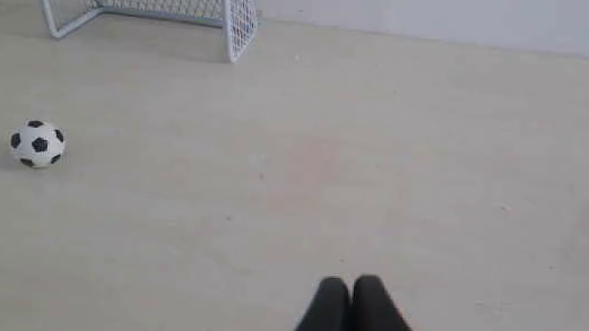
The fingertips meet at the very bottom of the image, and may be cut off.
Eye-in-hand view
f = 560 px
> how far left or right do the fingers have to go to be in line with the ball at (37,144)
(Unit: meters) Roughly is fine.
Left: 0.23 meters
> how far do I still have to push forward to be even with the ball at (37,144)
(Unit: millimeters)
287 millimeters
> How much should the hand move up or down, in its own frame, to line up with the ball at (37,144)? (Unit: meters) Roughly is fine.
Down: 0.05 meters
